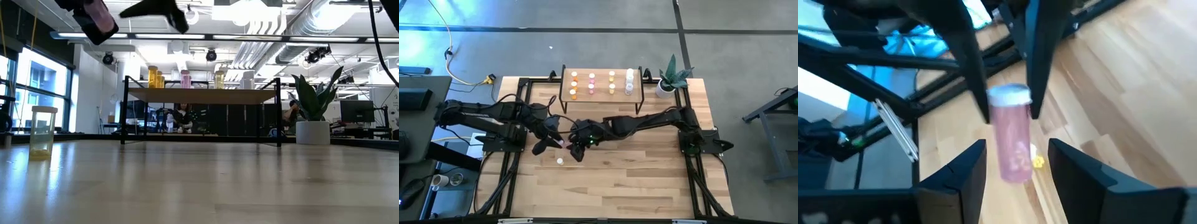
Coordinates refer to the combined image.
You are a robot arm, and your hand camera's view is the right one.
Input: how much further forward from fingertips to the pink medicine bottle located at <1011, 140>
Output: 0.014 m.
